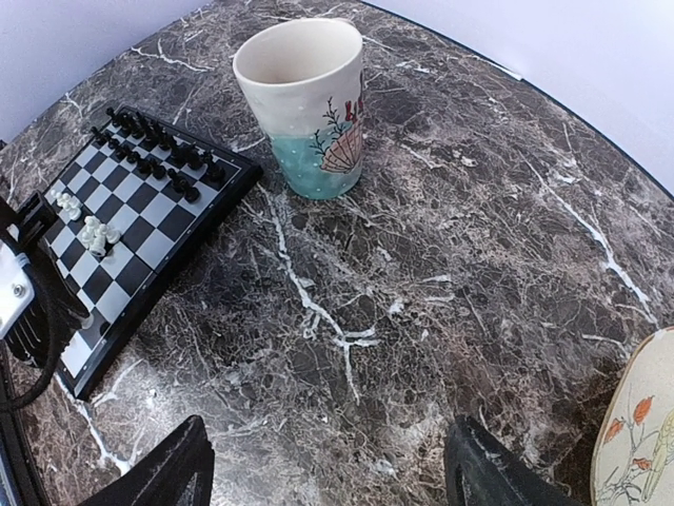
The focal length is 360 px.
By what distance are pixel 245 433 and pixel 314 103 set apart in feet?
0.778

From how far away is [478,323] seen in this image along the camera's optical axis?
0.258 m

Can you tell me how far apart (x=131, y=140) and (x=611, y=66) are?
57.9 centimetres

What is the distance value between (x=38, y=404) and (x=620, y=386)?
0.519 m

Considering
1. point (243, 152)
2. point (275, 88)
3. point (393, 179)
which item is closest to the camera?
point (275, 88)

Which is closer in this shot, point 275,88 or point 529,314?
point 275,88

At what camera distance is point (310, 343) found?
26.9cm

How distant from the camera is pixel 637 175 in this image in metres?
0.295

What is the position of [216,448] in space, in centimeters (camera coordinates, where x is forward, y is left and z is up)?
(23.8, 8.4, -14.8)

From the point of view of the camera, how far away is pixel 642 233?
26.6 centimetres

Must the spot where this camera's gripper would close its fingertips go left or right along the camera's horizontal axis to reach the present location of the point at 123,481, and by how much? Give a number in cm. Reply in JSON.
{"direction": "left", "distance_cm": 4.3}

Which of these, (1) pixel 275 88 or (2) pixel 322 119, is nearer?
(1) pixel 275 88

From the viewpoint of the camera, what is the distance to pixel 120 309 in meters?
0.285

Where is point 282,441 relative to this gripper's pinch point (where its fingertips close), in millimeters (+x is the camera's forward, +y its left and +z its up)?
(144, 33, -84)

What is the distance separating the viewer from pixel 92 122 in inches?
18.32

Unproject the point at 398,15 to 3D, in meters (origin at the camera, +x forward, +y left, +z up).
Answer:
(0.498, -0.117, 0.392)

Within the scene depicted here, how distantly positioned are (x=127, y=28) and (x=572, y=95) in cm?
79.1

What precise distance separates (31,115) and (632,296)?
3.283ft

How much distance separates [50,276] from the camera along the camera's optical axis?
0.198 m

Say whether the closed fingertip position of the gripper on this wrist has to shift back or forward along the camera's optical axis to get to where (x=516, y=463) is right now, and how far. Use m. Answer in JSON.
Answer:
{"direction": "back", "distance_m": 0.029}

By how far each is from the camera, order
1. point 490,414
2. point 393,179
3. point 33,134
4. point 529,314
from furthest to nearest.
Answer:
1. point 33,134
2. point 393,179
3. point 529,314
4. point 490,414

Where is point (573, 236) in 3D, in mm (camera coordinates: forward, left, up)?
(277, -225, 16)

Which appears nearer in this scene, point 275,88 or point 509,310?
point 275,88

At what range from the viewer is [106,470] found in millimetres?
233

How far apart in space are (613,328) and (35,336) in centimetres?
40.4

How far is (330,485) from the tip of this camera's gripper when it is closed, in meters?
0.167

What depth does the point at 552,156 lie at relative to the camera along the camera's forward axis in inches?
12.57
